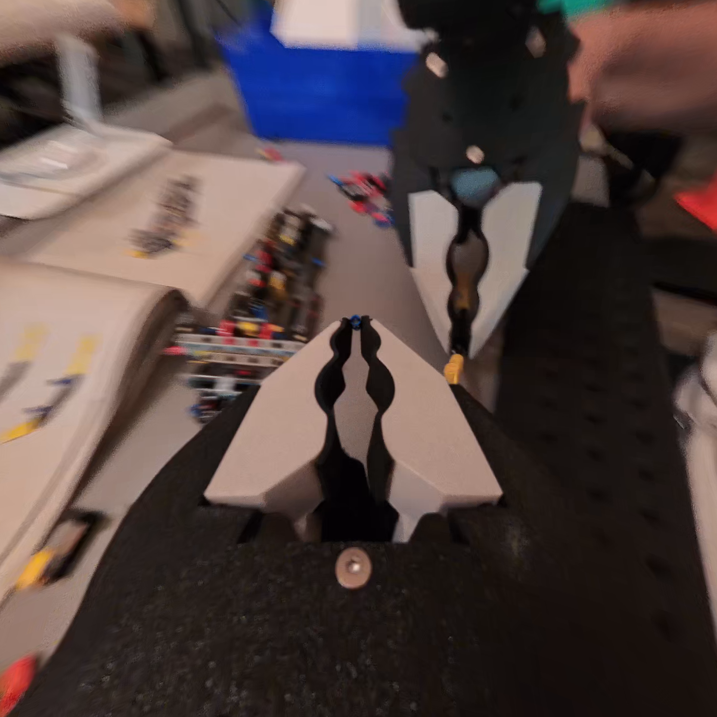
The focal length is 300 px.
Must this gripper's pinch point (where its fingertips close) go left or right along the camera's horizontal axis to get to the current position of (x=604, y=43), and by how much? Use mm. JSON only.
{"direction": "right", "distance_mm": 137}

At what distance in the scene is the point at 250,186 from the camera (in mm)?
360

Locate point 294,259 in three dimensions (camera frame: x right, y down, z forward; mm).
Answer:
(-57, -87, 264)

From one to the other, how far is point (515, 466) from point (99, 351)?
237 millimetres

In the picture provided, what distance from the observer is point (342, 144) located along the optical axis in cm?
43.0

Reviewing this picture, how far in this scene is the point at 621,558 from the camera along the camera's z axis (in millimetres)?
136

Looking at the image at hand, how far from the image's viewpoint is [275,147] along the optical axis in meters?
0.424

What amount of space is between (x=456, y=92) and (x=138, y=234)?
1.029 feet

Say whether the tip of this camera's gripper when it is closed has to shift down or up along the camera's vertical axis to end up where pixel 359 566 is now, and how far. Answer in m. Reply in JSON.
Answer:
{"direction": "down", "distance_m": 0.051}

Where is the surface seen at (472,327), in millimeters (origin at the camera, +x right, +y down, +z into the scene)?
(70, -19, 184)

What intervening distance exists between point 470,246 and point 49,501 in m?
0.365

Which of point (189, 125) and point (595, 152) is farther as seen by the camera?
point (189, 125)

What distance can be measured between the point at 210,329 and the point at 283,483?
170 mm

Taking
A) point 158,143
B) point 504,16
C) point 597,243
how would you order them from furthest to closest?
1. point 158,143
2. point 597,243
3. point 504,16

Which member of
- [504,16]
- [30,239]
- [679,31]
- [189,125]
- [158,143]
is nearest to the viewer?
[504,16]

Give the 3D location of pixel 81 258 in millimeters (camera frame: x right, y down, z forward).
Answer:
(-259, -93, 282)

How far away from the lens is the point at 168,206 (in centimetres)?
33.5

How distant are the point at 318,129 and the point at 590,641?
526mm

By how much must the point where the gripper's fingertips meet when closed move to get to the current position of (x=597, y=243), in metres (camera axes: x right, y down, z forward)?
(0.213, -0.088, 0.115)

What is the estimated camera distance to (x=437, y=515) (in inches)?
2.38

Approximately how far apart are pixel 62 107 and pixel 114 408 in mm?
2920

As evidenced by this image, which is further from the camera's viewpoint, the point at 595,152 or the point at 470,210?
the point at 595,152

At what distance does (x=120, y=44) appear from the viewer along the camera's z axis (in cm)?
301.7

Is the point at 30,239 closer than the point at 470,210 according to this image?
No

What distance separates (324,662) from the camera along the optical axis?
0.132 feet

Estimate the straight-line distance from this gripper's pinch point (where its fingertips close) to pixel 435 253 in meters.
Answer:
0.069

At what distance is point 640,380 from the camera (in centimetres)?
18.9
